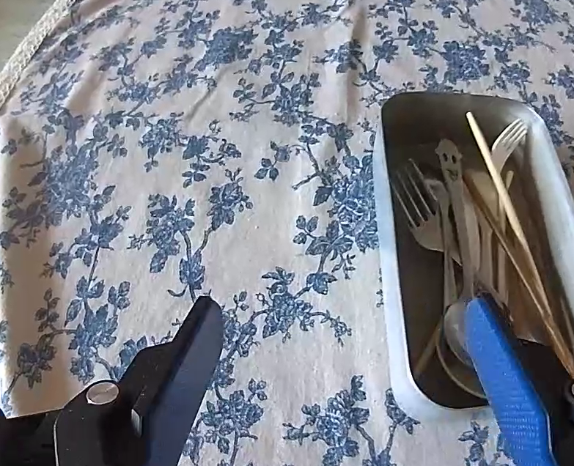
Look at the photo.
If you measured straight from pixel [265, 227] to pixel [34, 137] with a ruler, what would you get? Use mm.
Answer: roughly 227 mm
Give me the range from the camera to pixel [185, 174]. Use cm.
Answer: roughly 32.4 cm
